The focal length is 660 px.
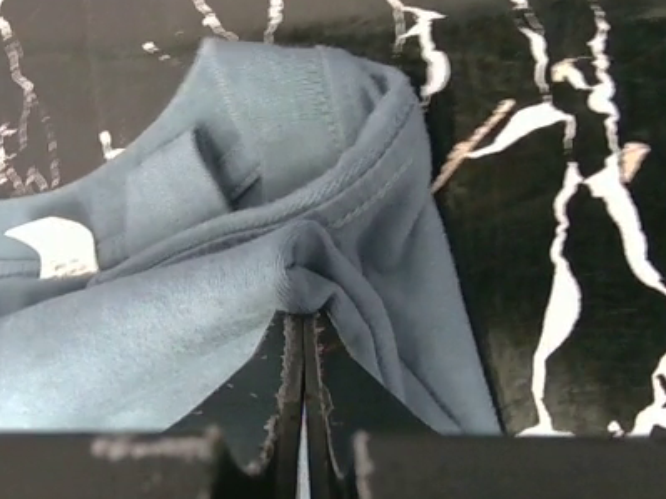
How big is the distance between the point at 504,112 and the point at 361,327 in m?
0.056

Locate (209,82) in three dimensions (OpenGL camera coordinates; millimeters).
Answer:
(-32, 43, -166)

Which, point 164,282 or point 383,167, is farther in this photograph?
point 164,282

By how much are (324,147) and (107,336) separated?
80 millimetres

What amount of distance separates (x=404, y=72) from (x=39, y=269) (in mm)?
148

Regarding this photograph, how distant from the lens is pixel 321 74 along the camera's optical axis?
153 mm

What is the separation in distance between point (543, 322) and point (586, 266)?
0.016 meters

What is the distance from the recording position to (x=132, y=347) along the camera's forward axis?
6.88 inches

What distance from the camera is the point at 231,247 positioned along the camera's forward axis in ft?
0.522

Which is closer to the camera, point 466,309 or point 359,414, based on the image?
point 359,414

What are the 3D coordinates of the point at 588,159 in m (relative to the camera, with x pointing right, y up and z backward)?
(0.053, 0.019, -0.138)

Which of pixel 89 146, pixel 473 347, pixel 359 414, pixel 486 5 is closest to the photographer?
pixel 359 414

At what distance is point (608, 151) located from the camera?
0.136 m

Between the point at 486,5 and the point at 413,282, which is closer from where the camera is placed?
the point at 486,5

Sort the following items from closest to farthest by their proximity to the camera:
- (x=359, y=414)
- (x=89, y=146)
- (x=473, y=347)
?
(x=359, y=414) → (x=473, y=347) → (x=89, y=146)

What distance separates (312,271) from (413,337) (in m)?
0.035

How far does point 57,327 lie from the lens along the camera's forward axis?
0.190m

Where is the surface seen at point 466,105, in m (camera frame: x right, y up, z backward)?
(0.030, 0.032, -0.146)

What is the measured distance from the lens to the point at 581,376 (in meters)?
0.149

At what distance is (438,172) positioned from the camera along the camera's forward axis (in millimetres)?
152

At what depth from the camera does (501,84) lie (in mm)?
141

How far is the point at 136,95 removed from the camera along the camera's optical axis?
18.4cm

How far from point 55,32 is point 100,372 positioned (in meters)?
0.102
